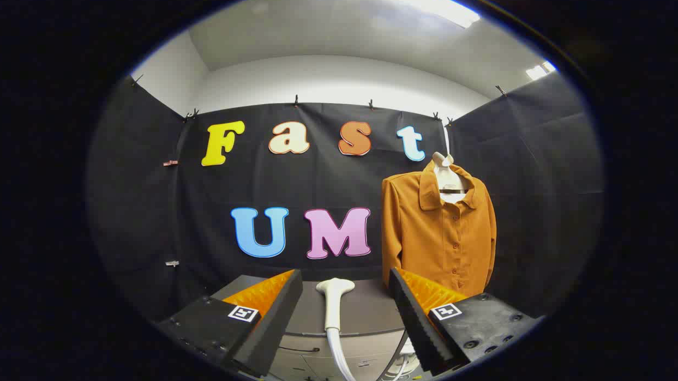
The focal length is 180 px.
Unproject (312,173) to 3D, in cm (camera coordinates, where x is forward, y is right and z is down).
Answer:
(96.5, -14.6, -10.6)

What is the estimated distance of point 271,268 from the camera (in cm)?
83.4

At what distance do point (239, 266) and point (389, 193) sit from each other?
904 millimetres

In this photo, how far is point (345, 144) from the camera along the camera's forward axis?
3.373 ft

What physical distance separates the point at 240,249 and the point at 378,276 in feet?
2.643

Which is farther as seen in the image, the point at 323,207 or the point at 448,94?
the point at 448,94

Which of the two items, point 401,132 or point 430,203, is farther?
point 401,132

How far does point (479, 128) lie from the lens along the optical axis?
2.974ft

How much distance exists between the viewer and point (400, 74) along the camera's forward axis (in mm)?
1277

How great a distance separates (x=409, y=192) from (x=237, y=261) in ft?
3.115

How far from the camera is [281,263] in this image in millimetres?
852

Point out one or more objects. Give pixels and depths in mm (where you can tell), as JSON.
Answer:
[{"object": "grey table", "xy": [370, 314], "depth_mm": 322}, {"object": "black cloth booth wall", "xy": [157, 221]}]

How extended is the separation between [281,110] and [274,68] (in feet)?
2.084

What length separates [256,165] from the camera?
0.915 metres

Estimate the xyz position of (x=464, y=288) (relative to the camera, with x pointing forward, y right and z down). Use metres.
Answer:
(0.355, 0.375, 0.337)

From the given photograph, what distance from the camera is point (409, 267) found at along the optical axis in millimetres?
399

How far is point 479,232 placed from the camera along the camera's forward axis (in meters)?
0.416

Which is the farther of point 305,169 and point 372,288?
point 305,169
